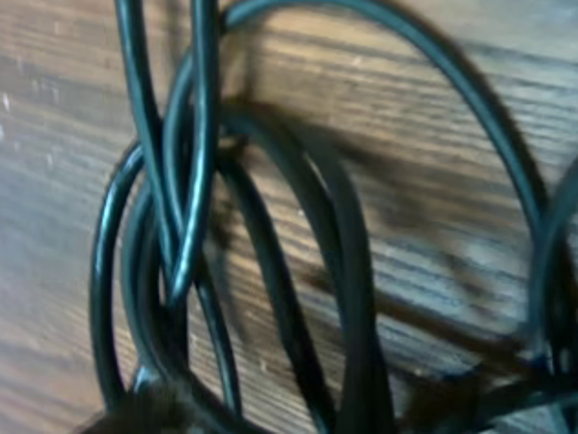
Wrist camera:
### Which of pixel (200, 26) or pixel (555, 22) is the shorter distance from the camera? Reply in plain English.
The nearer to the camera, of pixel (200, 26) and pixel (555, 22), is pixel (555, 22).

### Along the viewing direction, how far away is pixel (536, 429)? Reply in plain English.
Measured from the camera, pixel (536, 429) is 10.7 cm away.

### What's the range from the camera to pixel (293, 70)? Reply in plain English.
From the lens, pixel (293, 70) is about 11.2 cm away.

### depth of pixel (337, 339)
Reply in plain English.
From where the picture was taken, pixel (337, 339) is about 13.0 cm away.

### Depth reading at pixel (430, 286)? Reply in plain English.
In camera coordinates, pixel (430, 286) has a depth of 11.1 cm.

### Could you work out the distance between pixel (63, 158) and pixel (430, 286)? Reply in plain English.
The distance separating pixel (63, 158) and pixel (430, 286) is roughly 10.5 cm.

